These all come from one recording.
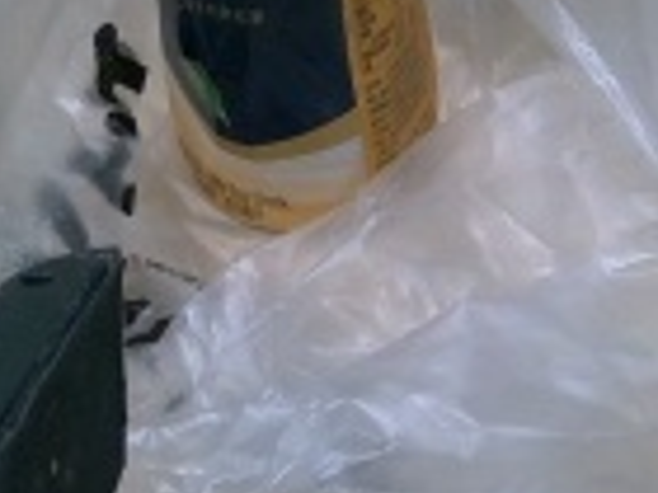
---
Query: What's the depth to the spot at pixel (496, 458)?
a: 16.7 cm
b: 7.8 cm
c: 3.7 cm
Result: a: 16.7 cm
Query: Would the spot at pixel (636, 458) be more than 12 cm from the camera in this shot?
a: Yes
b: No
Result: a: Yes
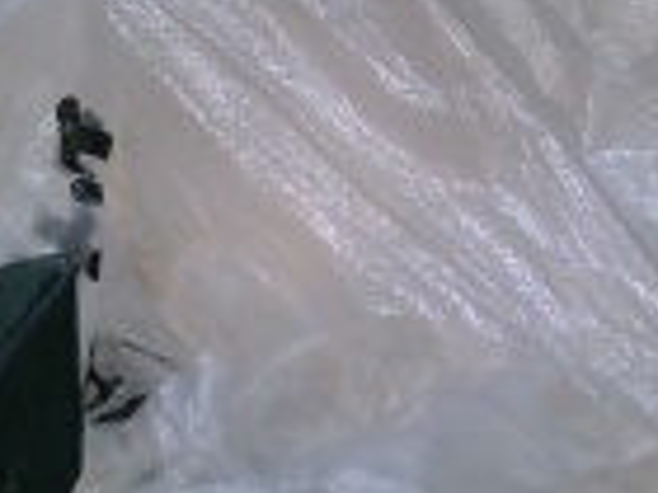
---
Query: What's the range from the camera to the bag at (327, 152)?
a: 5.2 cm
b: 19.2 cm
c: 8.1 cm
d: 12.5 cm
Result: b: 19.2 cm
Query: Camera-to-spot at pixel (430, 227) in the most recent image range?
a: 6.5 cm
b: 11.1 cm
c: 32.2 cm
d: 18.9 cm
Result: d: 18.9 cm
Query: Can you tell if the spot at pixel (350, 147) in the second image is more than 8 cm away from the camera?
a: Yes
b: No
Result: a: Yes
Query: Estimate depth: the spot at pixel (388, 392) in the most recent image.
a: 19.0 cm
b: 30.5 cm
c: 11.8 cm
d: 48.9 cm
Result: a: 19.0 cm
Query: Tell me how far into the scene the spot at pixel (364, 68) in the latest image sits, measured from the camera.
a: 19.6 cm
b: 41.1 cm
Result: a: 19.6 cm
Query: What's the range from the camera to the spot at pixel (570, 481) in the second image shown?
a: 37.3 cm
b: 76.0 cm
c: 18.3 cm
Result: c: 18.3 cm
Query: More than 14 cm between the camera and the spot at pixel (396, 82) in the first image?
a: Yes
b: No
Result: a: Yes
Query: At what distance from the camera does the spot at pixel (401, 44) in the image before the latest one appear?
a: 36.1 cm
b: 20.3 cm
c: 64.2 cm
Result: b: 20.3 cm
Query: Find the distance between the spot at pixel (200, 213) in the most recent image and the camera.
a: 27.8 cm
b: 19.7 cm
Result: b: 19.7 cm
